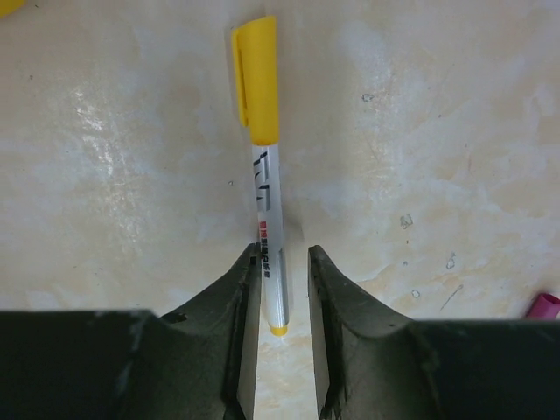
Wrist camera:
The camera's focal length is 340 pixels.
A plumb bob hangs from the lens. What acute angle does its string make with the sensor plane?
62 deg.

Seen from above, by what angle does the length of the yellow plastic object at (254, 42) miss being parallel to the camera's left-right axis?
88 deg.

